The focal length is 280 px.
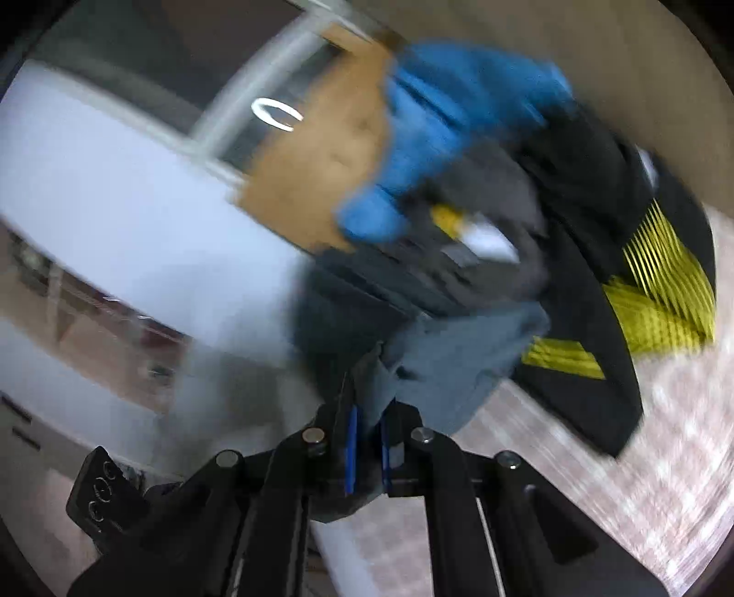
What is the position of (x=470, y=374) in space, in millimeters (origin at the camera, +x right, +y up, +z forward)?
(55, -37, 139)

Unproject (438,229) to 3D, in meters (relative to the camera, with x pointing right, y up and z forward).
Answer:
(0.079, 0.084, 0.297)

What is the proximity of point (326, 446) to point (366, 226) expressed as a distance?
14.64 inches

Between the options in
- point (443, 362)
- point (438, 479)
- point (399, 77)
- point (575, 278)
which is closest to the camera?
point (438, 479)

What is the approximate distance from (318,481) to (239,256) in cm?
44.8

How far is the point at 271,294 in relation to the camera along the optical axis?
48.7cm

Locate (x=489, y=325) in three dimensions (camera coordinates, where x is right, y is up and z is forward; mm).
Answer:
(65, -11, 139)

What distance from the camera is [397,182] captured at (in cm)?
38.6

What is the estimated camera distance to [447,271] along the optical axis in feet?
0.90

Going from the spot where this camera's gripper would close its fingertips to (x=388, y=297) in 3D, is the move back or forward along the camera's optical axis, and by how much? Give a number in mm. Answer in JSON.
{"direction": "forward", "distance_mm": 176}

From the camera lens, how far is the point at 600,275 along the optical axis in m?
0.18

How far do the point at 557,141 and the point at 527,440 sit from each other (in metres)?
0.28

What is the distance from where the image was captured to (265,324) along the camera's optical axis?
50.7 centimetres

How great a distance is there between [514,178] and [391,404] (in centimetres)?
24.4

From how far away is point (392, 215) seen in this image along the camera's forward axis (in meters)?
0.40

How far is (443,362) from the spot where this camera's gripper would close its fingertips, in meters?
0.04

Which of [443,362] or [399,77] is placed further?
[399,77]

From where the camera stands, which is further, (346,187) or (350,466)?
(346,187)

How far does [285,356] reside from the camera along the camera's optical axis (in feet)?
1.82

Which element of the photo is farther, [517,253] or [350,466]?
[517,253]

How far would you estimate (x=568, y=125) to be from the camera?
7.09 inches

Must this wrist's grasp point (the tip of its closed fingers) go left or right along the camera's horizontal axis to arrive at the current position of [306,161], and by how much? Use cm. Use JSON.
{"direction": "left", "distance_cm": 9.7}

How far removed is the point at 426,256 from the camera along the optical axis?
11.89 inches

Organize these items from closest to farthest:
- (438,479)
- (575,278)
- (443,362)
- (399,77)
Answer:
(438,479) → (443,362) → (575,278) → (399,77)

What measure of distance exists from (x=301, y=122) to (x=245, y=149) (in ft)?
0.36

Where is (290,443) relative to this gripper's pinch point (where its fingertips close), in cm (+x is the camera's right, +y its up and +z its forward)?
(-2.4, -0.4, -5.6)

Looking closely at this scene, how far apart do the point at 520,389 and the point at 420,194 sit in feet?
0.86
